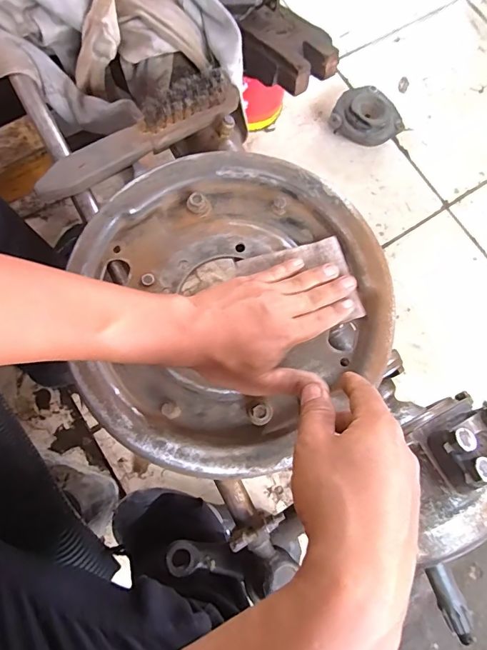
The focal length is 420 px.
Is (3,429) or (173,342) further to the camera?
(3,429)

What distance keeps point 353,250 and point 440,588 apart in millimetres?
374

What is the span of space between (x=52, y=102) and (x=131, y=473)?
1.748ft

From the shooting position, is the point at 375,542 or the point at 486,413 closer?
the point at 375,542

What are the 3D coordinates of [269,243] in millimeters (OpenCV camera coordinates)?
(25, -79, 409)

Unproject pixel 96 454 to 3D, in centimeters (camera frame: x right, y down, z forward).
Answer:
(-23.9, 21.0, 68.6)

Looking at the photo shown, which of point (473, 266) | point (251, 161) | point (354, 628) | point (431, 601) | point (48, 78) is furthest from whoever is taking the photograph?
point (473, 266)

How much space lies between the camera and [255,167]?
0.410 meters

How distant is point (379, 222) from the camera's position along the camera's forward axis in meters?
0.817

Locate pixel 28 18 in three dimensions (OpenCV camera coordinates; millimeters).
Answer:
(-219, -312, 432)

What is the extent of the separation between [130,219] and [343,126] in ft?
1.915

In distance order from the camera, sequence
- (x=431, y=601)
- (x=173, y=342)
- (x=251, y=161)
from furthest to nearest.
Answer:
(x=431, y=601), (x=251, y=161), (x=173, y=342)

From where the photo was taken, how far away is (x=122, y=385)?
0.381 m

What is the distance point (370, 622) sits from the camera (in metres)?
0.183

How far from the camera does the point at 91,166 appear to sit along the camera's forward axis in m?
0.412

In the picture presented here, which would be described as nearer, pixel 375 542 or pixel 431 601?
pixel 375 542

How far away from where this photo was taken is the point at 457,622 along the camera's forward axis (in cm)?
45.9

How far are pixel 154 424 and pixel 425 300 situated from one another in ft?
2.020

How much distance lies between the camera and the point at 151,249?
410 mm

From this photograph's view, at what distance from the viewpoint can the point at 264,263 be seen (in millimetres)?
400

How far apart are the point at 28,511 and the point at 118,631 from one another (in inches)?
9.29

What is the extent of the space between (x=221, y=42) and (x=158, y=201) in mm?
203

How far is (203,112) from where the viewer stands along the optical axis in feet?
1.468
